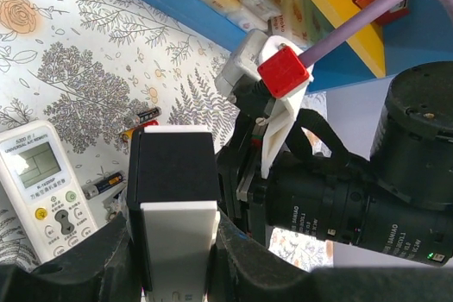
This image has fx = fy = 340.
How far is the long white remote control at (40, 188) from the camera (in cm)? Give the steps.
Real size ≈ 4.7 cm
Edge pixels: (11, 202), (74, 173)
Apparent size = √((74 - 11)² + (202 - 173)²) = 69 px
Distance = focal length × real size / apparent size = 340 × 4.7 / 69 = 23.2 cm
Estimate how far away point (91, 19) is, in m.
0.30
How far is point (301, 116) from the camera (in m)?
0.22
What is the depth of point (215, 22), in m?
0.42
